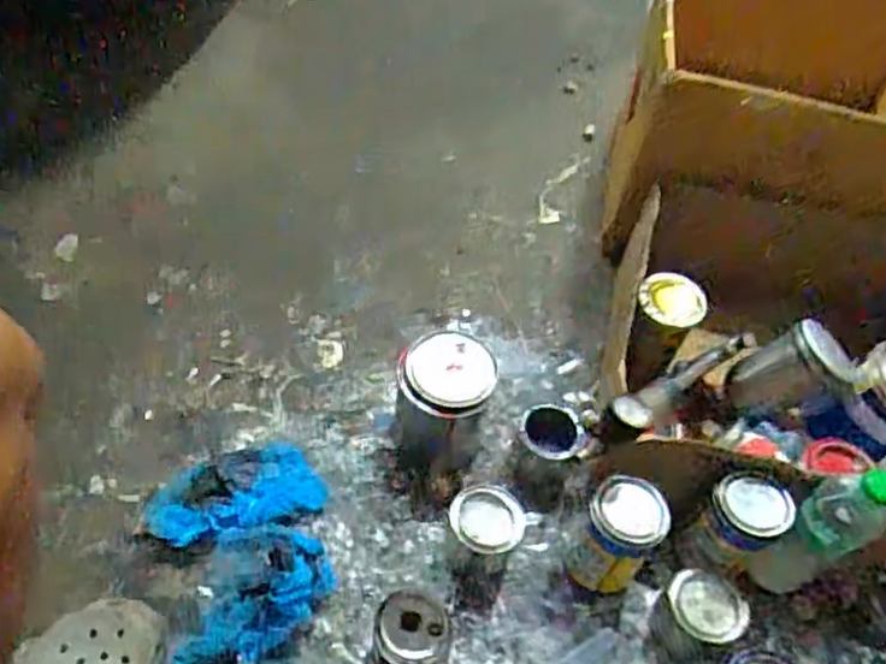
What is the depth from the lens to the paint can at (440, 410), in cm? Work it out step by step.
Edge pixels: (446, 331), (446, 472)
Actual span parallel to the image plane ~ 15.7 cm
Apparent span = 472 - 331 = 141 px
Focal length ~ 780 px
Distance = focal length * actual span / apparent span = 780 * 15.7 / 141 = 86.9 cm
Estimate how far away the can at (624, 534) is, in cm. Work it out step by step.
Edge pixels: (645, 480), (589, 591)
Actual span parallel to the image plane ~ 12.4 cm
Apparent span = sqrt((645 - 589)**2 + (591 - 480)**2) = 124 px
Distance = focal length * actual span / apparent span = 780 * 12.4 / 124 = 78.0 cm
